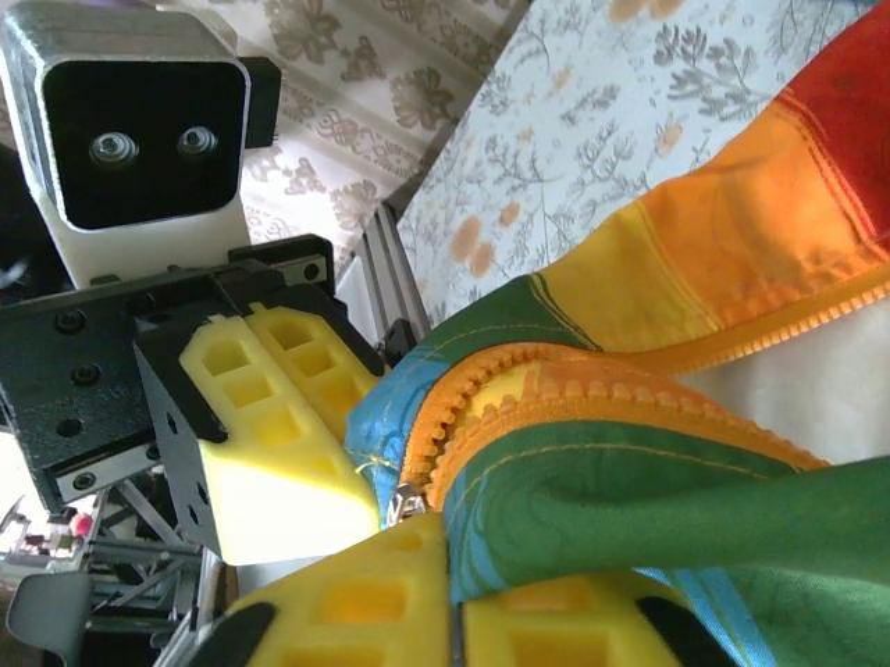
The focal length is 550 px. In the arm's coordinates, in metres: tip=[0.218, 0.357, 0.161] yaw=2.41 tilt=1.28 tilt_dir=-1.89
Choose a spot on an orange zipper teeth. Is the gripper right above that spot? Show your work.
Orange zipper teeth: at (459, 402)
Going straight down, the gripper lands at: (840, 611)
Error right in the picture ≈ 0.010 m, ignoring height (the point only appears left of the landing spot because of the viewpoint)
Error up in the picture ≈ 0.021 m
Picture right, in the arm's axes = (cos(yaw), sin(yaw)) = (cos(2.41), sin(2.41)) = (-0.744, 0.668)
Picture up, in the arm's axes = (-sin(yaw), cos(yaw)) = (-0.668, -0.744)
Move = error right × picture right + error up × picture up = 0.010 × (-0.744, 0.668) + 0.021 × (-0.668, -0.744) = (-0.021, -0.009) m
New position = tip + move = (0.218, 0.357) + (-0.021, -0.009) = (0.197, 0.348) m
Length of the move = √((-0.021)² + (-0.009)²) = 0.023 m
Lined up (within 0.02 m)? 0.023 ≥ 0.02, so no
